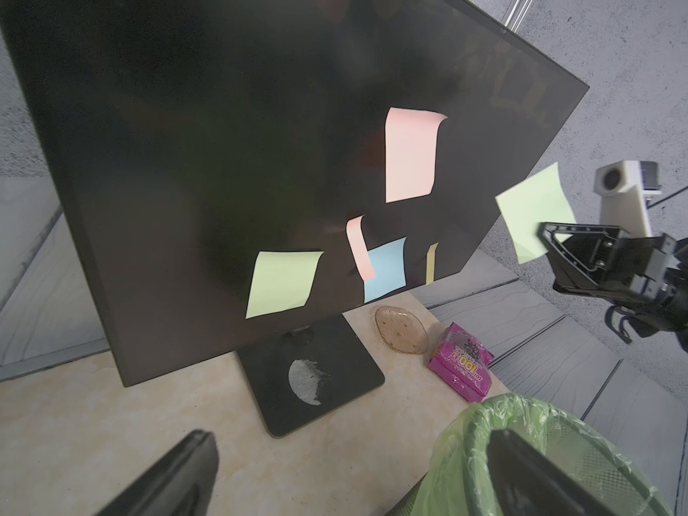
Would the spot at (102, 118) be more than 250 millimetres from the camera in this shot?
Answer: no
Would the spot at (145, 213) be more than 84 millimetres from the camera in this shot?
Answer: yes
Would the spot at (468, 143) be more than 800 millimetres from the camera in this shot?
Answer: no
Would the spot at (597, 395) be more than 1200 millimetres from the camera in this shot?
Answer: no
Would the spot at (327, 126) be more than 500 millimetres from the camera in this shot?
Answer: no
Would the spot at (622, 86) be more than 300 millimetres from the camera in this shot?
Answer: yes
